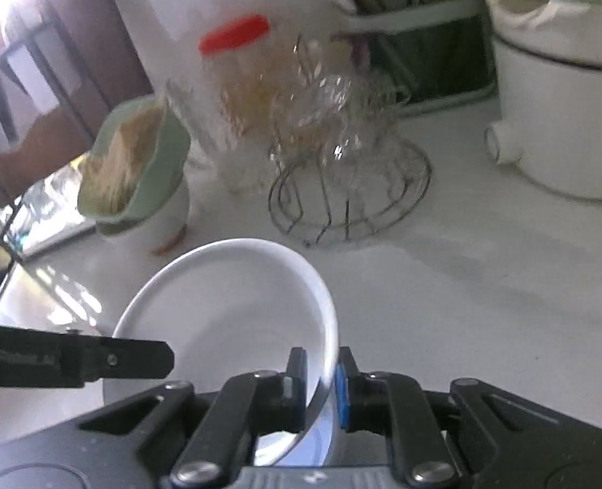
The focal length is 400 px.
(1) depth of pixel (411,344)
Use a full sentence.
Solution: Pixel (411,344) appears at a camera distance of 26.5 centimetres.
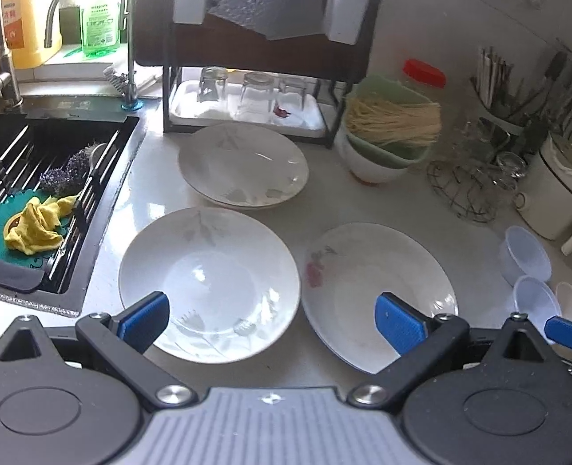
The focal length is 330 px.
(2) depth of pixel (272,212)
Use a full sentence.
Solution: Pixel (272,212) appears at a camera distance of 44.8 centimetres.
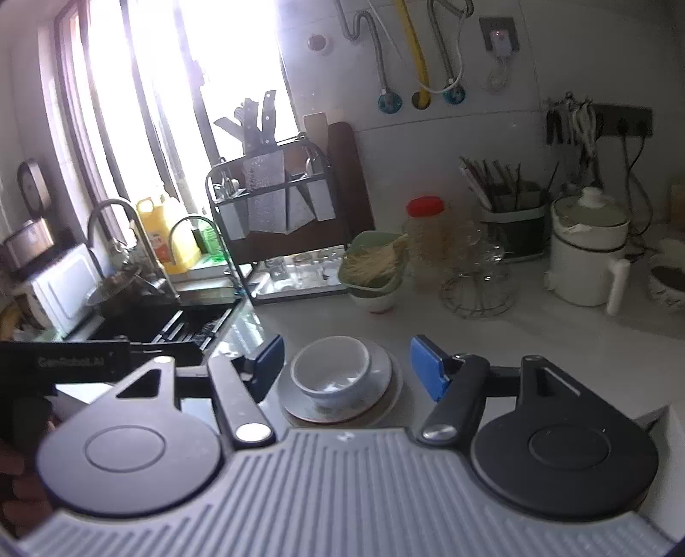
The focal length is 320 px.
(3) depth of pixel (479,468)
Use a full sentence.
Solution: Pixel (479,468) appears at a camera distance of 4.3 centimetres.
